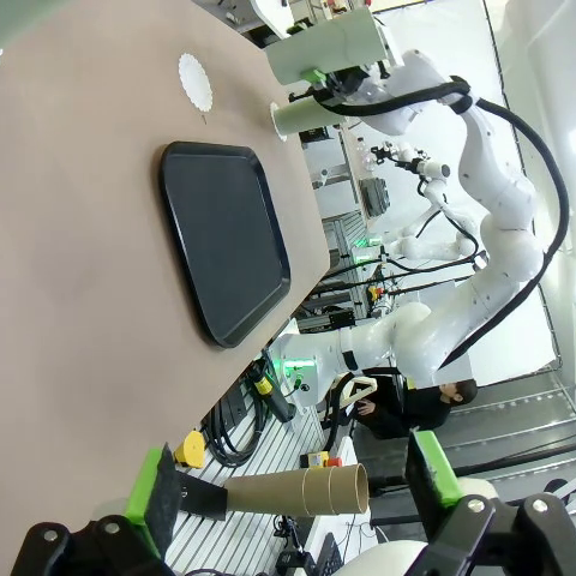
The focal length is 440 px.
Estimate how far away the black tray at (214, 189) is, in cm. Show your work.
Real size ≈ 26.8 cm
Edge pixels: (201, 142), (252, 327)
Size in pixels = √((252 − 201)² + (327 − 142)²) = 192 px
Distance from the camera = focal length × real size ÷ size in pixels = 440 × 26.8 ÷ 192 = 61.4 cm
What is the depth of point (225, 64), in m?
0.728
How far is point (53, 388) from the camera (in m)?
0.271
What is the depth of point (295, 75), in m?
0.564
